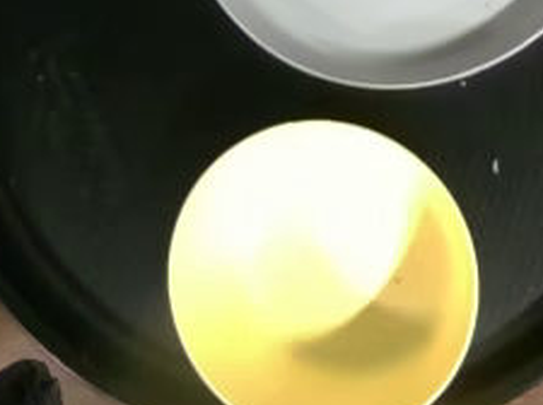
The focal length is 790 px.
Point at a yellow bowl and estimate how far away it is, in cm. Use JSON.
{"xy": [324, 254], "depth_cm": 32.7}
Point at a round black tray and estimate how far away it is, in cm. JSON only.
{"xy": [92, 83], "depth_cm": 36.3}
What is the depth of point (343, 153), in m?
0.302
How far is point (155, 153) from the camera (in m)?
0.355
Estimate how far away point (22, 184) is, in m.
0.370
